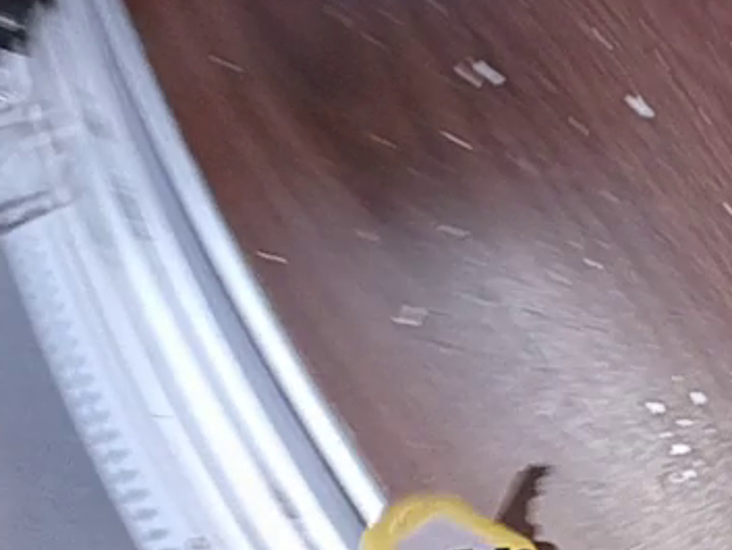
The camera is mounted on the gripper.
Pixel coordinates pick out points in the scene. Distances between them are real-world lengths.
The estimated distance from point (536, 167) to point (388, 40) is 0.070 metres.
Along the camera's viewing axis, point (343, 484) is 0.263 metres out.
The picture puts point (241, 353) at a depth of 0.286 metres.
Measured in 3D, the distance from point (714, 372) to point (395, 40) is 0.149 metres.
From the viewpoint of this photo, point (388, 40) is 0.233 metres away.
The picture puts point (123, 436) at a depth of 0.339 metres.
